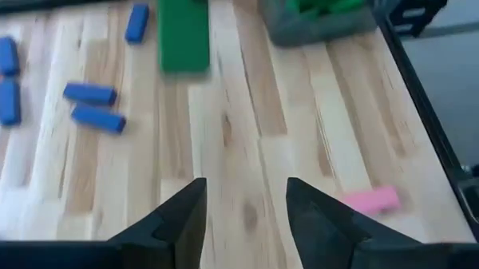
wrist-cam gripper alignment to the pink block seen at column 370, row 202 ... 160 mm to the right / 110 mm down
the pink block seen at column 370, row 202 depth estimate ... 303 mm
